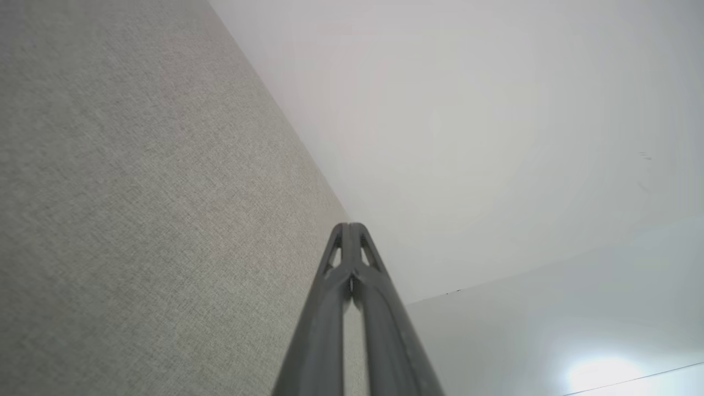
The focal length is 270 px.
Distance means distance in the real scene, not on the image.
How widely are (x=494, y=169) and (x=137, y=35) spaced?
0.66 metres

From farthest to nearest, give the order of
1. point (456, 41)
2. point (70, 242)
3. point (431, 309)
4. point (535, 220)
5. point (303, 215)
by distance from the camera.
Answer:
point (431, 309) > point (535, 220) > point (456, 41) > point (303, 215) > point (70, 242)

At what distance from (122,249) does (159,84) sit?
0.475 ft

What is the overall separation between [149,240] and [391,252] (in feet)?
2.26

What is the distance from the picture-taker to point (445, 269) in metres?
0.81

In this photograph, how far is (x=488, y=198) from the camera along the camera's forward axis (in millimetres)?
670

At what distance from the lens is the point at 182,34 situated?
0.28m

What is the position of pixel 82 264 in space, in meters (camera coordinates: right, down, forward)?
(-0.137, 0.040, 0.134)

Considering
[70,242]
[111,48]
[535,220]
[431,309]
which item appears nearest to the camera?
[70,242]

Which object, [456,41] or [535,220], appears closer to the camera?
[456,41]

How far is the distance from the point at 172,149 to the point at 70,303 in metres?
0.12

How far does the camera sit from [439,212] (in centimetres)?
70.6

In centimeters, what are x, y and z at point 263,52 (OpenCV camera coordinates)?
(-17.3, -27.1, 54.8)

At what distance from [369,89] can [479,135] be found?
0.26 metres

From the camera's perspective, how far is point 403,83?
55.2 centimetres

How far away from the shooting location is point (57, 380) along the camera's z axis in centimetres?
11.1

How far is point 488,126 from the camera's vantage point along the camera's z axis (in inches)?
22.60

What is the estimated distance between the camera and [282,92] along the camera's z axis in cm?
58.5

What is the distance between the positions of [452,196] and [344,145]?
0.30m

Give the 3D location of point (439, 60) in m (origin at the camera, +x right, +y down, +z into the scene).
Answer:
(0.172, -0.240, 0.515)

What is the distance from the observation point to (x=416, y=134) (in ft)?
1.98

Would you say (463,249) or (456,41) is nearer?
(456,41)

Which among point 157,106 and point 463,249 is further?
point 463,249
